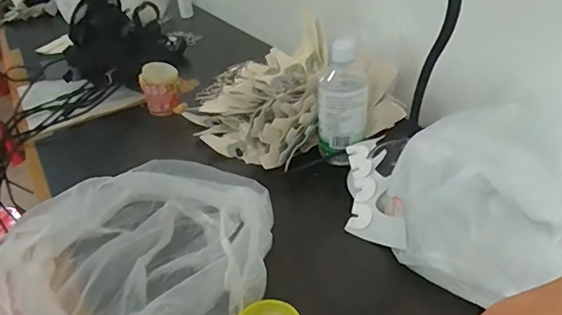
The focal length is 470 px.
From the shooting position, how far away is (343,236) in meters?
0.593

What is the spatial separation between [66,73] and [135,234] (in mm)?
616

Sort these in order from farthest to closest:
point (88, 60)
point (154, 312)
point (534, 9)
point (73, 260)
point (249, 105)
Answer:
point (88, 60) > point (249, 105) > point (73, 260) > point (534, 9) > point (154, 312)

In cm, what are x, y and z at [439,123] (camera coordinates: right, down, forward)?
(18.5, -3.9, 57.3)

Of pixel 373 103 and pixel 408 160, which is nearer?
pixel 408 160

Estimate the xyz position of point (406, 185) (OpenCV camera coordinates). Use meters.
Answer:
(0.144, 0.033, 0.554)

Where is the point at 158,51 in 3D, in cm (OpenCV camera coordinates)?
(-29.1, -25.1, 111.4)

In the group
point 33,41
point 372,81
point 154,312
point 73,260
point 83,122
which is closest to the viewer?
point 154,312

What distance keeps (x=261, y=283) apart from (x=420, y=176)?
217 millimetres

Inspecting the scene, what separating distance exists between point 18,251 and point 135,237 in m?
0.129

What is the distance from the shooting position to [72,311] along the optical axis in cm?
48.1

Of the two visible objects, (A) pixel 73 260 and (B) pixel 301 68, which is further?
(B) pixel 301 68

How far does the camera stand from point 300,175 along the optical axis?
26.56 inches

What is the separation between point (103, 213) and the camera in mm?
613

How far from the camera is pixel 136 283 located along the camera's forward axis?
51.8cm

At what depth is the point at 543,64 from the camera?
1.804 ft

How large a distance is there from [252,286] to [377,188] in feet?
0.697

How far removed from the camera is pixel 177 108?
880 mm

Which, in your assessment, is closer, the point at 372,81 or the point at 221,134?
the point at 372,81

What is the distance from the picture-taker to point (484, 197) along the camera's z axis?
0.505m

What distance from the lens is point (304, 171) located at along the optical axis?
677mm

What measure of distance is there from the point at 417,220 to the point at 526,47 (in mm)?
227

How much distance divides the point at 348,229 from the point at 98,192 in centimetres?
32.6
